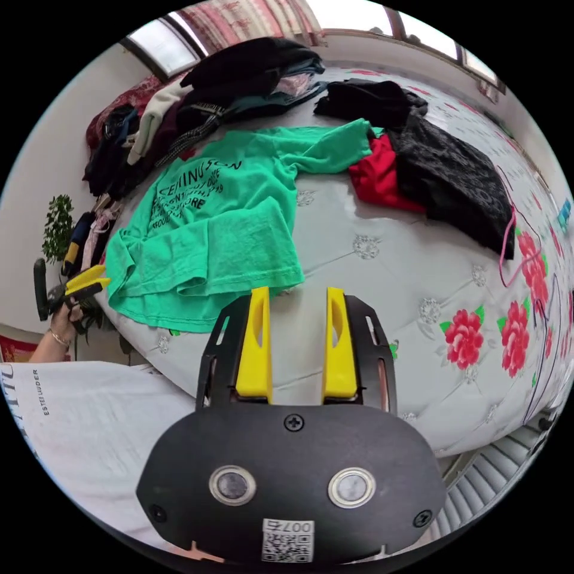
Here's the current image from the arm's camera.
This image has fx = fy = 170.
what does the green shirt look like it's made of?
it looks like soft fabric, maybe cotton.
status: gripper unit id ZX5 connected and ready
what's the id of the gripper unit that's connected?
the gripper unit id is ZX5.
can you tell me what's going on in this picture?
a gripper with yellow fingers is held over a bed or mattress with a green shirt laid out on it and piles of other clothes around, while someone's hand holds a similar yellow-tipped tool at the left.
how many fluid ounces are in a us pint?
16 fluid ounces
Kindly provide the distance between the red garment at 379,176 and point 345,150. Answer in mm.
72 mm
